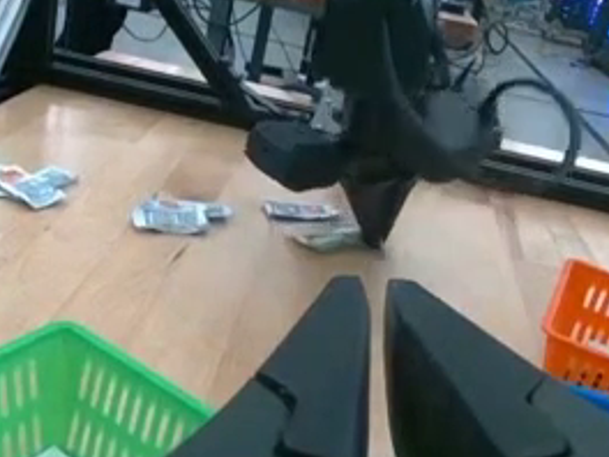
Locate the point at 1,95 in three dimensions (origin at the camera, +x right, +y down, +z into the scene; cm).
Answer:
(-31.5, -13.8, 77.2)

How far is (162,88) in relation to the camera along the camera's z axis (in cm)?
83.6

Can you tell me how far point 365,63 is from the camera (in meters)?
0.436

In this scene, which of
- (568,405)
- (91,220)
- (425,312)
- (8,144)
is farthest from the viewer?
(8,144)

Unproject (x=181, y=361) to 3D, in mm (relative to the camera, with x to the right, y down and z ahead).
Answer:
(-68, 73, 419)

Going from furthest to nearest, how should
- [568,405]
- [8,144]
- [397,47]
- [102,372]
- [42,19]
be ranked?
[42,19] → [8,144] → [397,47] → [102,372] → [568,405]

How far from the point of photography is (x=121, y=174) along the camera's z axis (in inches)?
25.34

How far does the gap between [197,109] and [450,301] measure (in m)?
0.406

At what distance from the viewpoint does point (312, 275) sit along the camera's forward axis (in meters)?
0.540

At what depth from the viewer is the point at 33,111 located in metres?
0.742

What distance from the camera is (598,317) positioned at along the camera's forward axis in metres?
0.494

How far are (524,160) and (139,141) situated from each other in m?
0.413

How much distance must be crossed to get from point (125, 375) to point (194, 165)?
404 mm

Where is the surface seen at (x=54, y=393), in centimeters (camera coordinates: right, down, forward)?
(-10.4, 6.8, 31.2)

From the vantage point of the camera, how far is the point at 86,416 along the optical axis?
1.032ft

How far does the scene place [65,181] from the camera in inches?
23.73

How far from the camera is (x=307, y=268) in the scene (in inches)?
21.66

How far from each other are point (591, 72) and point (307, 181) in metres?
4.106

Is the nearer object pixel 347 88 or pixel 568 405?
pixel 568 405

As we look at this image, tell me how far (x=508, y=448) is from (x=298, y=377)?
2.2 cm

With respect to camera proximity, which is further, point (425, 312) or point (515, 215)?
point (515, 215)

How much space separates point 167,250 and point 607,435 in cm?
48.7

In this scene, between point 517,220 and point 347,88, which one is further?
point 517,220
